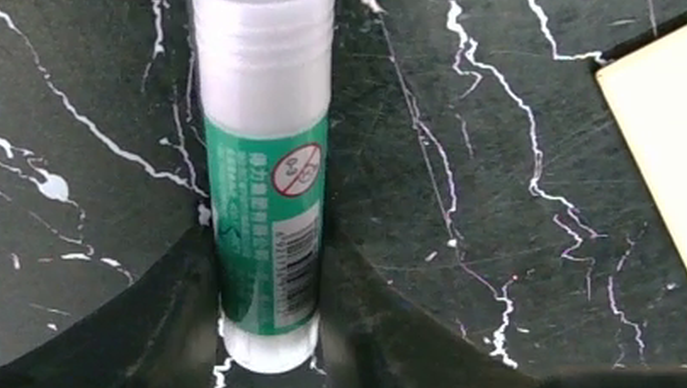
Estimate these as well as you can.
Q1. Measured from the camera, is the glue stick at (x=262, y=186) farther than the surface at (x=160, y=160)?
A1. No

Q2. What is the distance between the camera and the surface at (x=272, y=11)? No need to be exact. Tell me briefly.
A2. 0.09 m from the camera.

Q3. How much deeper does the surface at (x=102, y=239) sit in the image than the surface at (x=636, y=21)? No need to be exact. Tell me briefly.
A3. The surface at (x=102, y=239) sits 0.02 m further back.

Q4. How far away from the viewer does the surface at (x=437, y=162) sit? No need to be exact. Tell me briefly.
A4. 0.14 m or so.

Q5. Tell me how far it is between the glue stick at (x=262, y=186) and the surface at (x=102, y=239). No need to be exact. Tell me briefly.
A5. Roughly 0.05 m.

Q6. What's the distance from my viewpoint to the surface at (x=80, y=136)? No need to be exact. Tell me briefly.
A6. Approximately 0.13 m.

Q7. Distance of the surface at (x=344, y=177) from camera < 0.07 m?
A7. No

